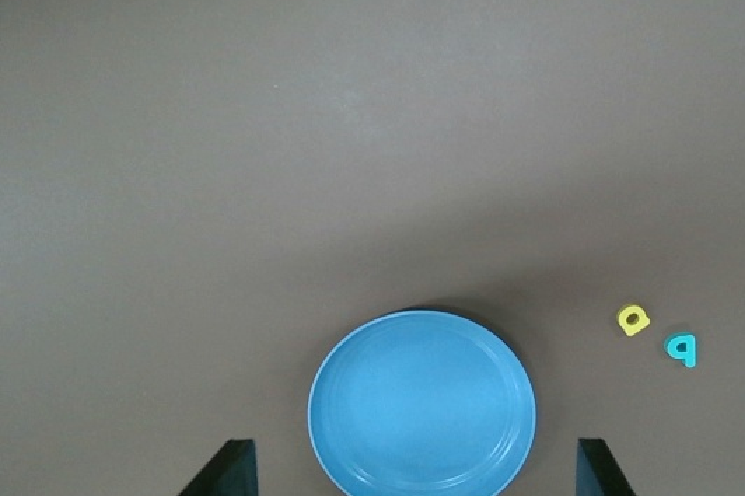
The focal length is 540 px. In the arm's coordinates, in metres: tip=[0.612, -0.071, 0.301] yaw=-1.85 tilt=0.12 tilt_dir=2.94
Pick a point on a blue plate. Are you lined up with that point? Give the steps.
Blue plate: pixel (422, 415)
Going straight down, the gripper lands at: (436, 242)
Error right in the picture ≈ -0.016 m
Error up in the picture ≈ -0.157 m
Picture right, in the arm's axes = (cos(yaw), sin(yaw)) = (cos(-1.85), sin(-1.85)) = (-0.276, -0.961)
Picture up, in the arm's axes = (-sin(yaw), cos(yaw)) = (0.961, -0.276)
Move = error right × picture right + error up × picture up = -0.016 × (-0.276, -0.961) + (-0.157) × (0.961, -0.276) = (-0.146, 0.059) m
New position = tip + move = (0.612, -0.071) + (-0.146, 0.059) = (0.466, -0.012) m
Distance to move = √((-0.146)² + 0.059²) = 0.157 m
Lined up (within 0.02 m)? 0.157 ≥ 0.02, so no
